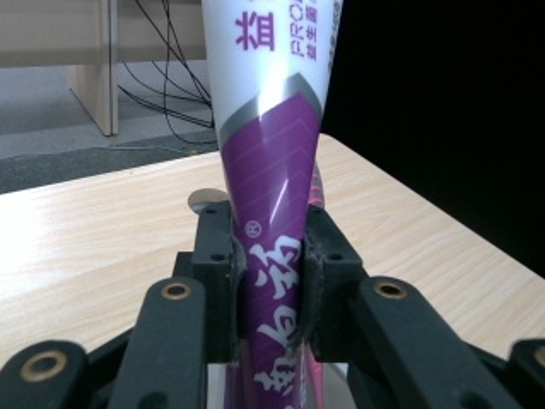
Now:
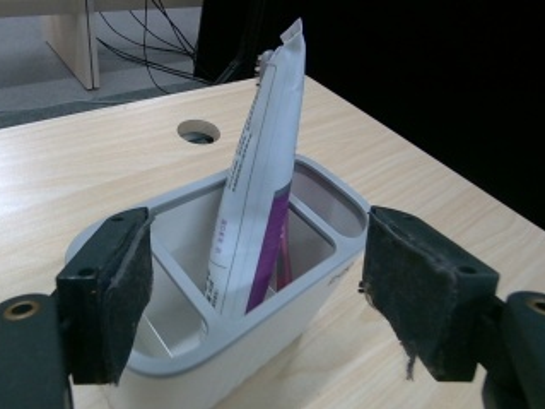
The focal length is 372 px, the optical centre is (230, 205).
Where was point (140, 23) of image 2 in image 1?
[162, 72]
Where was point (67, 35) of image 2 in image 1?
[90, 83]
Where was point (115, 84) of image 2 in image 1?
[133, 131]
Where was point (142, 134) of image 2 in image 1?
[148, 205]
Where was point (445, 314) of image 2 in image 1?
on the gripper
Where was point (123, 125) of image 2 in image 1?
[128, 195]
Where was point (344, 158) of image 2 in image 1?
[379, 238]
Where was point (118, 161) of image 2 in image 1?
[117, 240]
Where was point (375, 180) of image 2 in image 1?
[417, 267]
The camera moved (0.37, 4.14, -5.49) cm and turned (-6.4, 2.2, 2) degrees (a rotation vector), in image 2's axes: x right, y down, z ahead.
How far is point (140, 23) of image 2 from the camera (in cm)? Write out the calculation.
Same point in image 1: (162, 72)
Lens distortion: small
With the camera's turn undone = (162, 72) rotated by (6.4, -2.2, -2) degrees = (138, 25)
Shift in x = 138 - 140 = -2 px, too small to triangulate
Depth by eye ≈ 201.2 cm
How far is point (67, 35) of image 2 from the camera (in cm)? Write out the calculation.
Same point in image 1: (90, 83)
Lens distortion: small
With the camera's turn undone = (90, 83) rotated by (6.4, -2.2, -2) degrees = (62, 38)
Shift in x = 62 - 67 = -5 px, too small to triangulate
Depth by eye ≈ 162.9 cm
